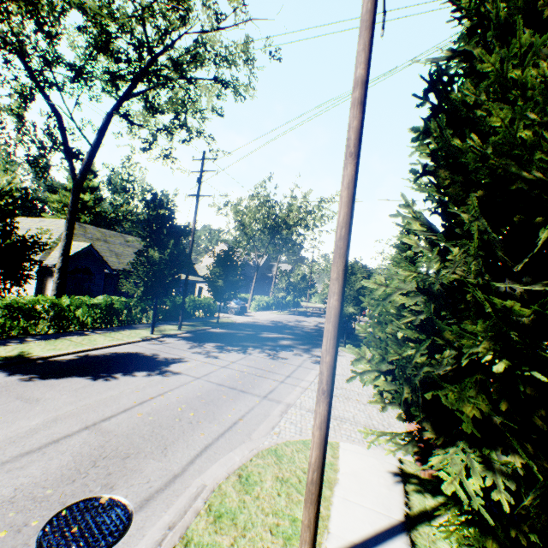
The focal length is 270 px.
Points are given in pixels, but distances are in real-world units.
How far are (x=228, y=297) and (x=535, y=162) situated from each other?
20.1 m

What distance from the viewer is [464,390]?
372 cm

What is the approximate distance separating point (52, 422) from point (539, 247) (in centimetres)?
1001

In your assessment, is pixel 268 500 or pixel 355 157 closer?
pixel 355 157

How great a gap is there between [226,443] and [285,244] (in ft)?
112

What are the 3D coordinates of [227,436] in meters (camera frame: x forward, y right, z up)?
(6.59, -1.12, -3.90)

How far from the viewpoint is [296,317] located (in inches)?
1425

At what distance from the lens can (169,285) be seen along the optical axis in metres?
15.2

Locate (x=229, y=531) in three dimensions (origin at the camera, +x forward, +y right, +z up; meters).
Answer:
(4.01, -0.65, -3.76)

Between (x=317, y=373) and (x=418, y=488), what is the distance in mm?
7006

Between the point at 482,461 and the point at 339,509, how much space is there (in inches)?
94.9

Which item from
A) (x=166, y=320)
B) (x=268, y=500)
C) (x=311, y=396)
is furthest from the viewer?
(x=166, y=320)

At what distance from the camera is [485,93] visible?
3.89 meters

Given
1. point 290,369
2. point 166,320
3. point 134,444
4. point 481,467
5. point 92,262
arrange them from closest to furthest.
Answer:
point 481,467, point 134,444, point 290,369, point 166,320, point 92,262

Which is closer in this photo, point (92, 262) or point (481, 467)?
point (481, 467)

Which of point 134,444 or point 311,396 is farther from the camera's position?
point 311,396

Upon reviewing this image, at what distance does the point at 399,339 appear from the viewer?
17.0ft

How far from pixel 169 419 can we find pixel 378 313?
5808 millimetres

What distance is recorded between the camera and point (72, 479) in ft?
15.5

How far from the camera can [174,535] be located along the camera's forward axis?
3.84 m

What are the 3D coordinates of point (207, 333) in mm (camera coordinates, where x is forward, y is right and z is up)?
(18562, -4496, -4032)

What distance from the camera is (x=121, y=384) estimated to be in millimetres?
8727

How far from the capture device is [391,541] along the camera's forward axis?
13.7 feet
